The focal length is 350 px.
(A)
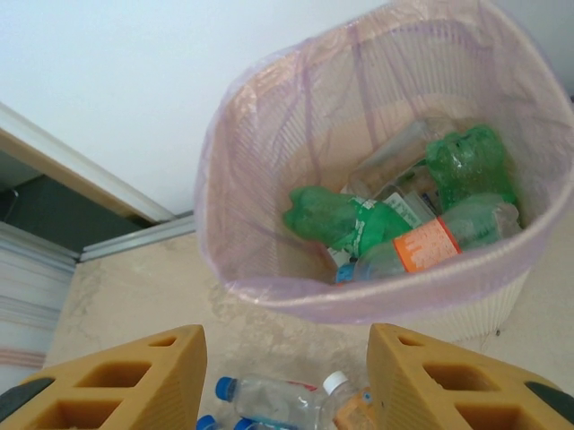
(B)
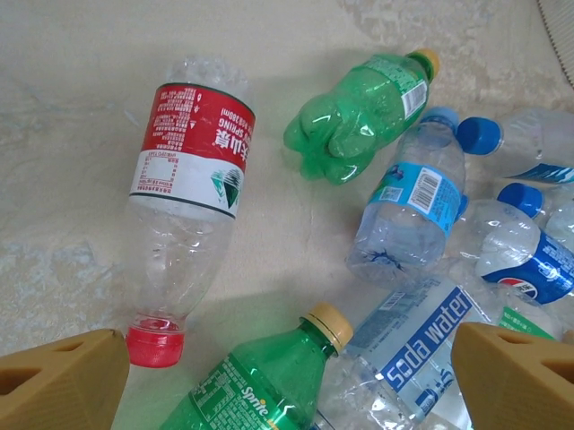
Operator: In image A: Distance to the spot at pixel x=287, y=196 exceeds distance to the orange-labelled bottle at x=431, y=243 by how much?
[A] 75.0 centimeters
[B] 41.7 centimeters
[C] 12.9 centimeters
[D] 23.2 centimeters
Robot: C
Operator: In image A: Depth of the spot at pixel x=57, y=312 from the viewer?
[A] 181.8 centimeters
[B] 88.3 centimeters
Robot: B
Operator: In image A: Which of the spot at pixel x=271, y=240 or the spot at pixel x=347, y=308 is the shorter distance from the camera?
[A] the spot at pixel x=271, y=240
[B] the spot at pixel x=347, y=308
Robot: B
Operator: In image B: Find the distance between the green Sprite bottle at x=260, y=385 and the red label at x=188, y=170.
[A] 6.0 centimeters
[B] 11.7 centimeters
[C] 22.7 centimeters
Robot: B
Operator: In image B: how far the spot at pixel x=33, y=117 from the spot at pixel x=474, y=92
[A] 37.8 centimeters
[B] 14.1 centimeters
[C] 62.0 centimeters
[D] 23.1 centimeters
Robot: A
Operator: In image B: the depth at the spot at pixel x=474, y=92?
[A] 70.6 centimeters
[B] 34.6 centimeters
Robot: B
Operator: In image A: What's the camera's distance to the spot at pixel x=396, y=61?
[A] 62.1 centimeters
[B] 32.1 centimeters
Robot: B
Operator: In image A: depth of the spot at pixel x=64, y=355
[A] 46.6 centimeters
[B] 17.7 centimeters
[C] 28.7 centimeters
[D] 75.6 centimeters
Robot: D
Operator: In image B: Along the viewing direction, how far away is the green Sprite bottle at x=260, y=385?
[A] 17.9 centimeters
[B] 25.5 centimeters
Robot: A
